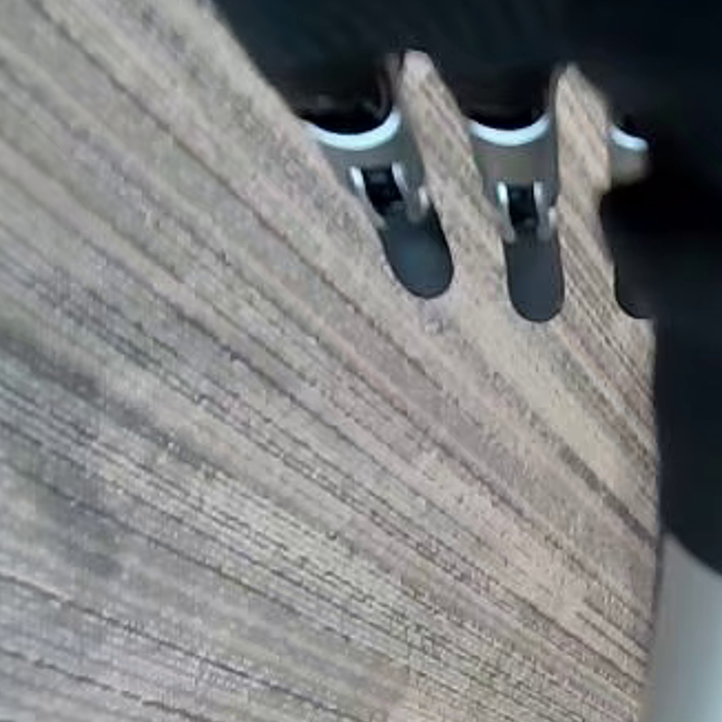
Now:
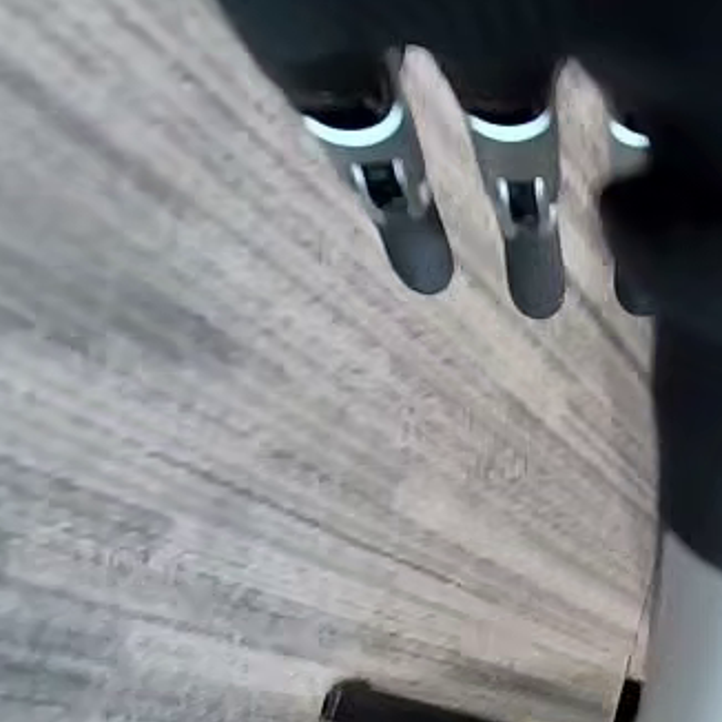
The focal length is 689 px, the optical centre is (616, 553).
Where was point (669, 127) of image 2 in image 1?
on the gripper
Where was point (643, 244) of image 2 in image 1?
on the gripper
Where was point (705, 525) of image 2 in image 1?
on the gripper
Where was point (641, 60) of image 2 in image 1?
on the gripper
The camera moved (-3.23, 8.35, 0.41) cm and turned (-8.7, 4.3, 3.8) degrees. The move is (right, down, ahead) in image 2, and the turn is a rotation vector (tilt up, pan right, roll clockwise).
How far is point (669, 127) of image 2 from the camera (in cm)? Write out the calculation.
Same point in image 1: it moves with the camera, so can't triangulate
Depth ≈ 6.1 cm
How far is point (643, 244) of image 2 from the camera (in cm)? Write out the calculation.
Same point in image 1: it moves with the camera, so can't triangulate
Depth ≈ 6.6 cm
